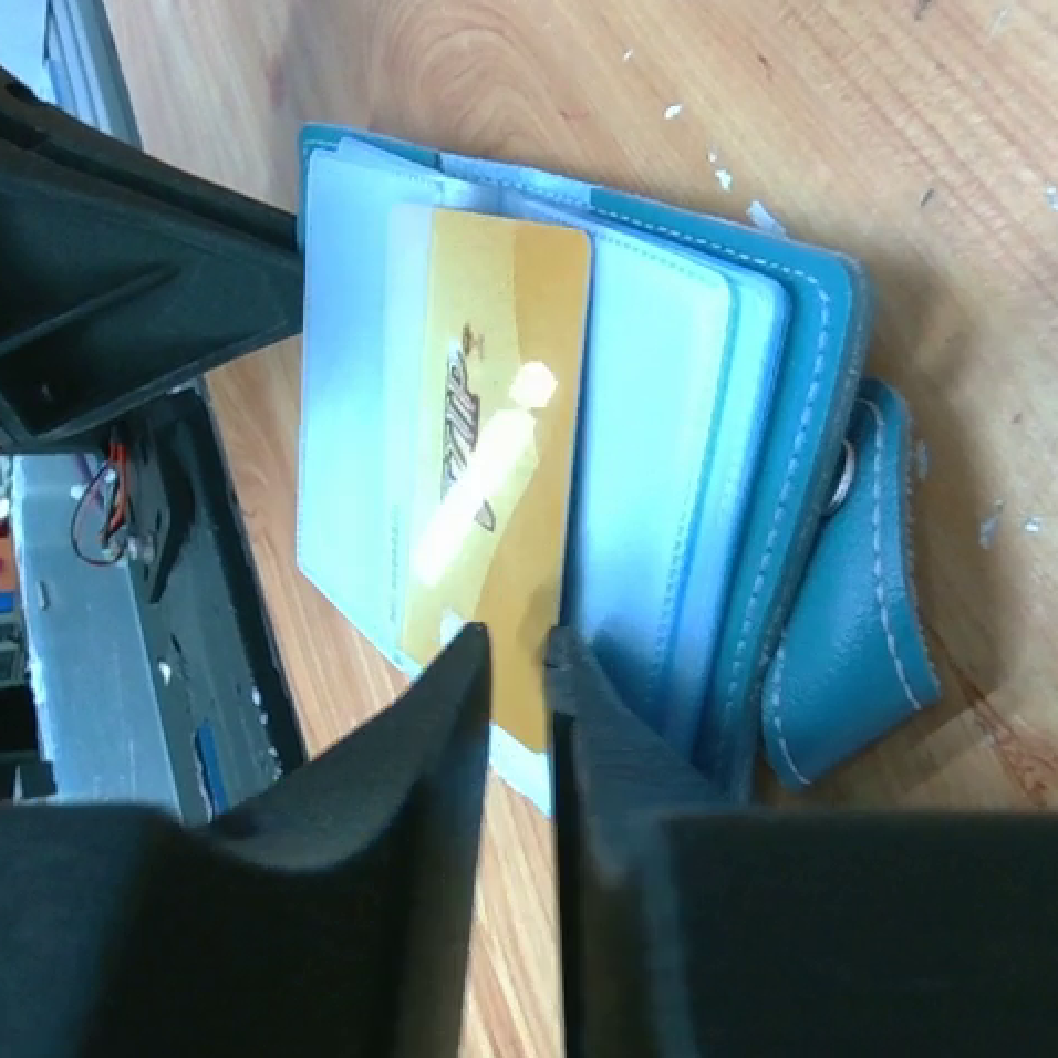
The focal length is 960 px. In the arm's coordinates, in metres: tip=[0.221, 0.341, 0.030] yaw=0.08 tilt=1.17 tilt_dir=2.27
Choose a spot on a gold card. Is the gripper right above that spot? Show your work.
Gold card: at (494, 399)
Going straight down, the gripper lands at: (534, 649)
Gap right in the picture ≈ -0.005 m
Gap up in the picture ≈ 0.040 m
Picture right, in the arm's axes = (cos(yaw), sin(yaw)) = (cos(0.08), sin(0.08)) = (0.997, 0.080)
Picture up, in the arm's axes = (-sin(yaw), cos(yaw)) = (-0.080, 0.997)
Move = gap right × picture right + gap up × picture up = -0.005 × (0.997, 0.080) + 0.040 × (-0.080, 0.997) = (-0.008, 0.039) m
New position = tip + move = (0.221, 0.341) + (-0.008, 0.039) = (0.213, 0.380) m
Distance to move = √((-0.008)² + 0.039²) = 0.040 m
Lined up (within 0.02 m)? 0.040 ≥ 0.02, so no
